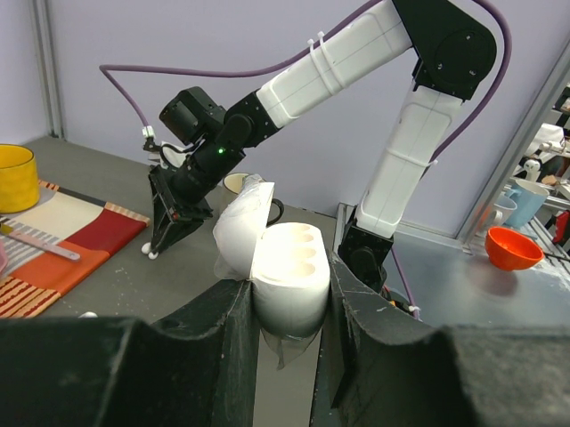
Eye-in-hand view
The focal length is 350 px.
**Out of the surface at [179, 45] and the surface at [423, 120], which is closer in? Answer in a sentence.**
The surface at [423, 120] is nearer.

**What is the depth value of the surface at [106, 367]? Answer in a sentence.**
I'd estimate 0.031 m.

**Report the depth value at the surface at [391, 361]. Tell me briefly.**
About 0.045 m from the camera.

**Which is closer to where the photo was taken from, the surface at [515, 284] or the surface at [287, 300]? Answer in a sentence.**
The surface at [287, 300] is in front.

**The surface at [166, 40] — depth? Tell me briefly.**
Approximately 0.724 m.

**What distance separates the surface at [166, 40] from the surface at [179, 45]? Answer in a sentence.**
It's about 0.029 m.

